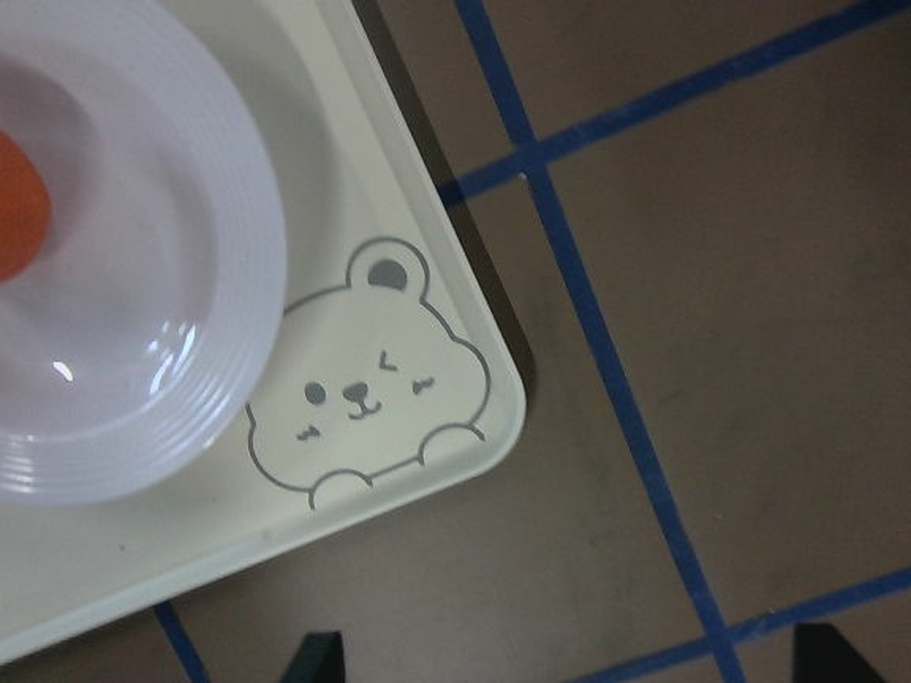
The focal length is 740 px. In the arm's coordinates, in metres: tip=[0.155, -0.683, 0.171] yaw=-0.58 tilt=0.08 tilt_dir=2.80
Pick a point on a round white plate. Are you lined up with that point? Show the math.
Round white plate: at (138, 324)
Spot straight below the gripper: (565, 459)
Error right in the picture ≈ -0.188 m
Error up in the picture ≈ 0.064 m
Picture right, in the arm's axes = (cos(yaw), sin(yaw)) = (cos(-0.58), sin(-0.58)) = (0.836, -0.548)
Picture up, in the arm's axes = (-sin(yaw), cos(yaw)) = (0.548, 0.836)
Move = error right × picture right + error up × picture up = -0.188 × (0.836, -0.548) + 0.064 × (0.548, 0.836) = (-0.122, 0.157) m
New position = tip + move = (0.155, -0.683) + (-0.122, 0.157) = (0.033, -0.526) m
Length of the move = √((-0.122)² + 0.157²) = 0.199 m
Lined up (within 0.02 m)? 0.199 ≥ 0.02, so no
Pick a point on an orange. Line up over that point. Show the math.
Orange: at (26, 209)
Spot straight below the gripper: (565, 459)
Error right in the picture ≈ -0.218 m
Error up in the picture ≈ 0.113 m
Picture right, in the arm's axes = (cos(yaw), sin(yaw)) = (cos(-0.58), sin(-0.58)) = (0.836, -0.548)
Picture up, in the arm's axes = (-sin(yaw), cos(yaw)) = (0.548, 0.836)
Move = error right × picture right + error up × picture up = -0.218 × (0.836, -0.548) + 0.113 × (0.548, 0.836) = (-0.120, 0.214) m
New position = tip + move = (0.155, -0.683) + (-0.120, 0.214) = (0.035, -0.469) m
Length of the move = √((-0.120)² + 0.214²) = 0.245 m
Already lined up (within 0.02 m)? 0.245 ≥ 0.02, so no
